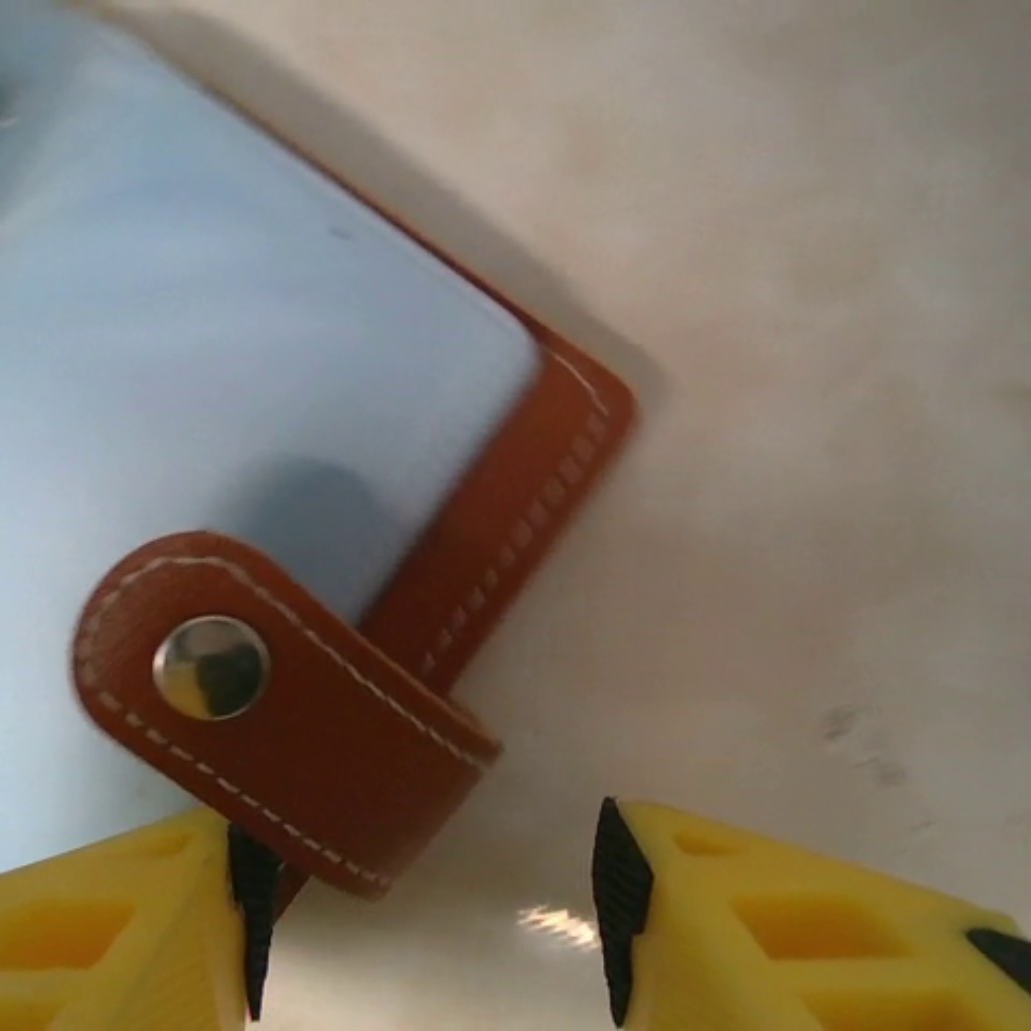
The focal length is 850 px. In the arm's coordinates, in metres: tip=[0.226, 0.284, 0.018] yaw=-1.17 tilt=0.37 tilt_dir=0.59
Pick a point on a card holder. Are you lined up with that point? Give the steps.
Card holder: pixel (97, 342)
Going straight down, the gripper lands at: (441, 802)
Offset right in the picture ≈ -0.038 m
Offset up in the picture ≈ 0.055 m
Picture right, in the arm's axes = (cos(yaw), sin(yaw)) = (cos(-1.17), sin(-1.17)) = (0.390, -0.921)
Picture up, in the arm's axes = (-sin(yaw), cos(yaw)) = (0.921, 0.390)
Move = offset right × picture right + offset up × picture up = -0.038 × (0.390, -0.921) + 0.055 × (0.921, 0.390) = (0.036, 0.056) m
New position = tip + move = (0.226, 0.284) + (0.036, 0.056) = (0.262, 0.340) m
Length of the move = √(0.036² + 0.056²) = 0.067 m
Lined up (within 0.02 m)? 0.067 ≥ 0.02, so no
